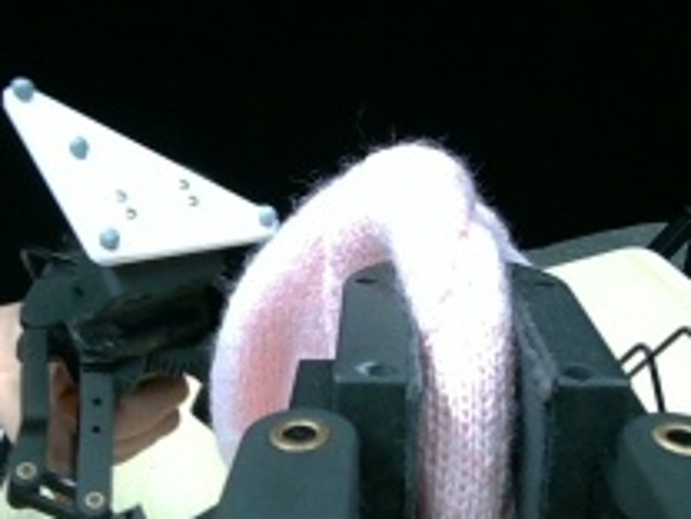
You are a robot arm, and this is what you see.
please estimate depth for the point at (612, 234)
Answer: 64.3 inches
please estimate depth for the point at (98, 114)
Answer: 42.4 inches
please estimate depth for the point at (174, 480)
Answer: 20.1 inches
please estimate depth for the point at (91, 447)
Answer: 9.3 inches
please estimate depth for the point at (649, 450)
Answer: 2.5 inches
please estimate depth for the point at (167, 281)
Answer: 9.9 inches
